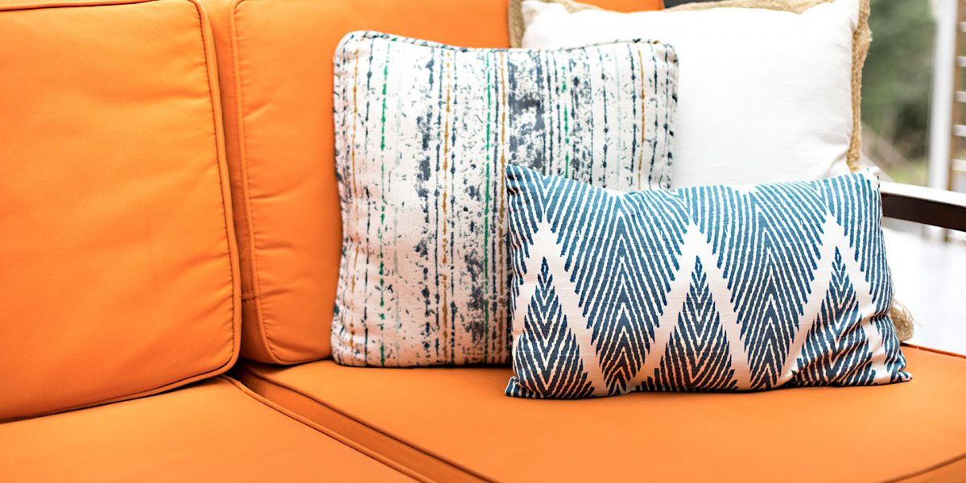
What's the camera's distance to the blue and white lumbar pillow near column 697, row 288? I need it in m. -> 1.70 m
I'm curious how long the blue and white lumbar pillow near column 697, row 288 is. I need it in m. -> 0.48 m
